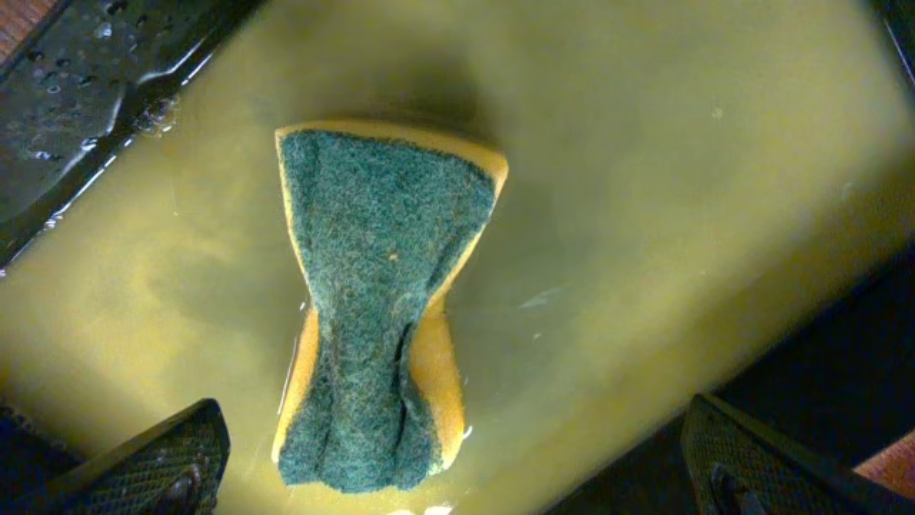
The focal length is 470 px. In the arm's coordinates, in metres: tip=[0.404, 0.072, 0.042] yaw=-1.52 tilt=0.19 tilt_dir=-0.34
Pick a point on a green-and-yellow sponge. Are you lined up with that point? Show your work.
Green-and-yellow sponge: at (375, 309)
Where the gripper would land: (445, 338)
Offset right in the image ~ -0.018 m
Offset up in the image ~ 0.016 m
Image right, in the arm's axes = (cos(yaw), sin(yaw)) = (cos(-1.52), sin(-1.52)) = (0.051, -0.999)
Image up, in the arm's axes = (-sin(yaw), cos(yaw)) = (0.999, 0.051)
Move = offset right * image right + offset up * image up = -0.018 * (0.051, -0.999) + 0.016 * (0.999, 0.051) = (0.015, 0.019) m
New position = tip + move = (0.404, 0.072) + (0.015, 0.019) = (0.419, 0.091) m
Length of the move = sqrt(0.015**2 + 0.019**2) = 0.024 m
Lined up (within 0.02 m)? 0.024 >= 0.02, so no
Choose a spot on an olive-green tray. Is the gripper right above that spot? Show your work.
Olive-green tray: at (672, 170)
Where the gripper would land: (445, 338)
Offset right in the image ~ 0.065 m
Offset up in the image ~ 0.047 m
Image right, in the arm's axes = (cos(yaw), sin(yaw)) = (cos(-1.52), sin(-1.52)) = (0.051, -0.999)
Image up, in the arm's axes = (-sin(yaw), cos(yaw)) = (0.999, 0.051)
Move = offset right * image right + offset up * image up = 0.065 * (0.051, -0.999) + 0.047 * (0.999, 0.051) = (0.050, -0.063) m
New position = tip + move = (0.404, 0.072) + (0.050, -0.063) = (0.454, 0.009) m
Length of the move = sqrt(0.050**2 + (-0.063)**2) = 0.080 m
Lined up (within 0.02 m)? 0.080 >= 0.02, so no
